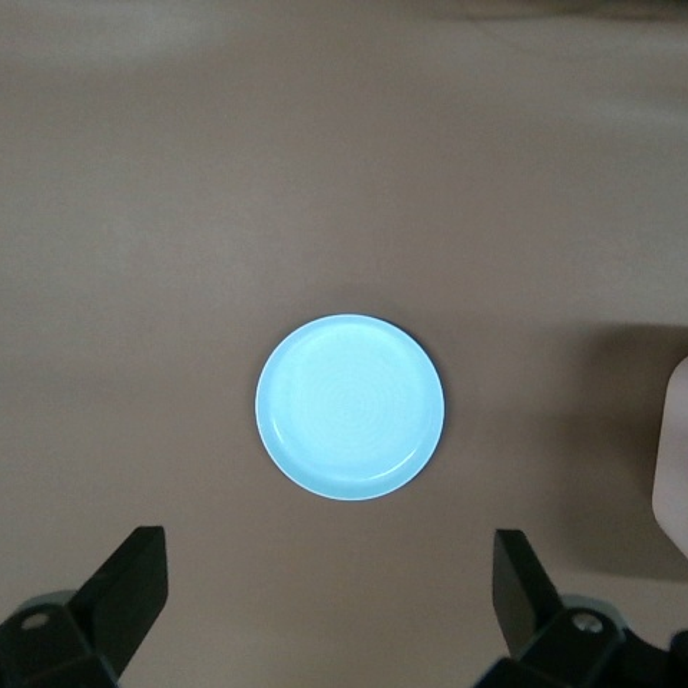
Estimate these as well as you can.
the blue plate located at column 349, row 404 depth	22.0 in
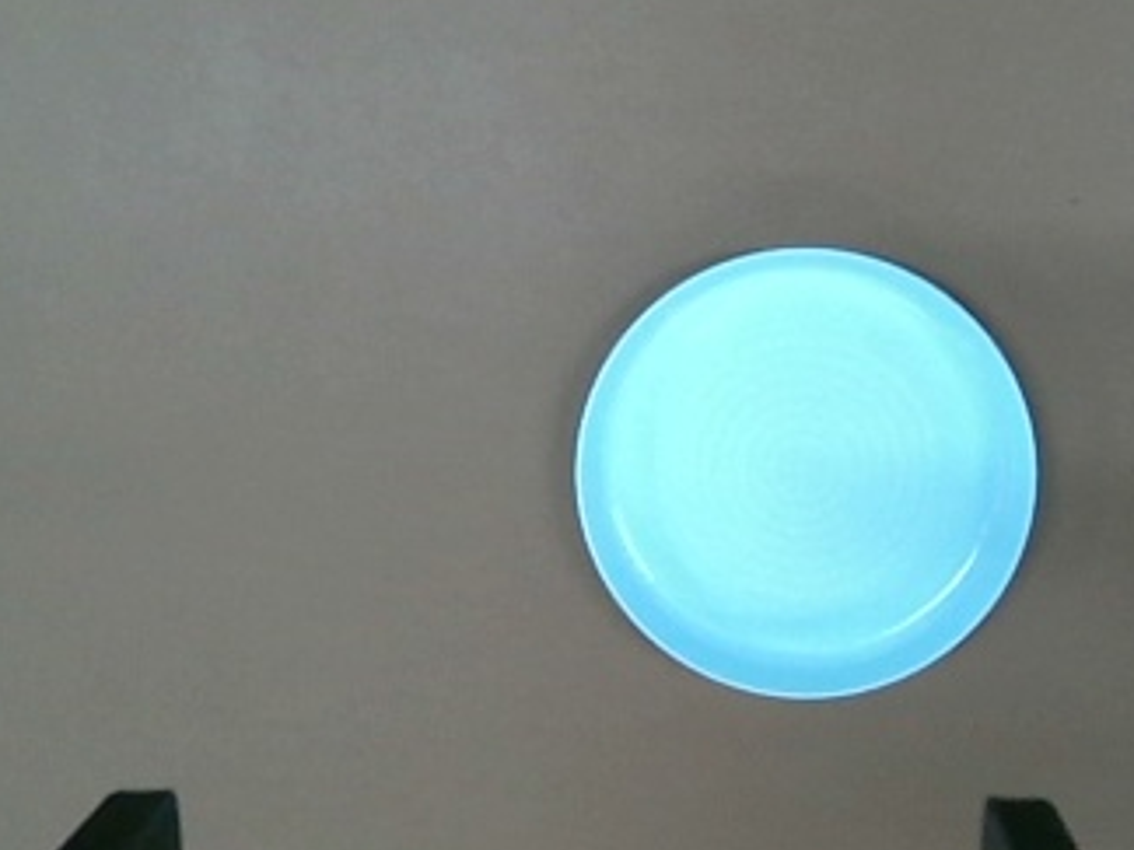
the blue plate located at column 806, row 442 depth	22.1 in
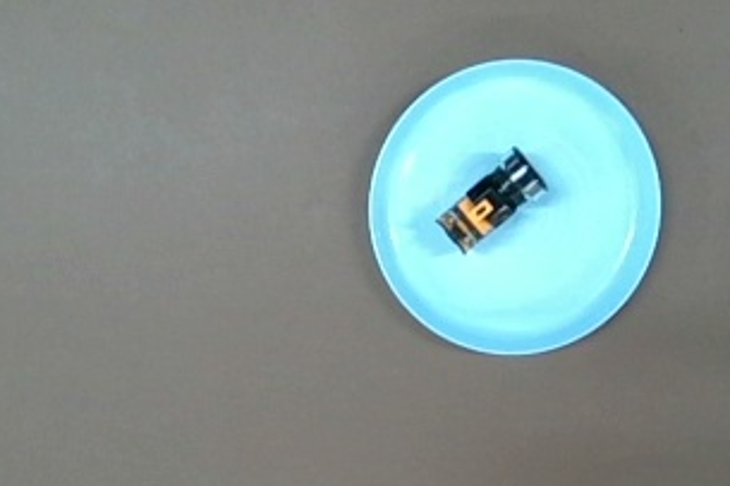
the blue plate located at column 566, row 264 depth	24.0 in
